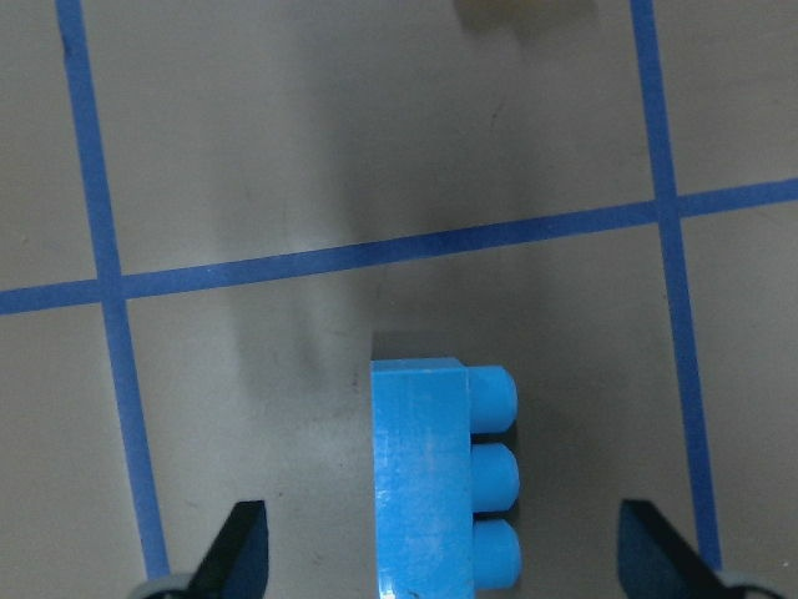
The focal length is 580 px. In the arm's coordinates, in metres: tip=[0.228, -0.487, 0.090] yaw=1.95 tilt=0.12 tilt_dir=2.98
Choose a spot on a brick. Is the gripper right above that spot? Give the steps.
Brick: pixel (437, 479)
Going straight down, the gripper lands at: (427, 454)
Gap right in the picture ~ 0.004 m
Gap up in the picture ~ -0.010 m
Picture right, in the arm's axes = (cos(yaw), sin(yaw)) = (cos(1.95), sin(1.95)) = (-0.370, 0.929)
Picture up, in the arm's axes = (-sin(yaw), cos(yaw)) = (-0.929, -0.370)
Move = gap right * picture right + gap up * picture up = 0.004 * (-0.370, 0.929) + (-0.010) * (-0.929, -0.370) = (0.008, 0.007) m
New position = tip + move = (0.228, -0.487) + (0.008, 0.007) = (0.236, -0.480) m
Distance to move = sqrt(0.008**2 + 0.007**2) = 0.011 m
Lined up (within 0.02 m)? 0.011 < 0.02, so yes
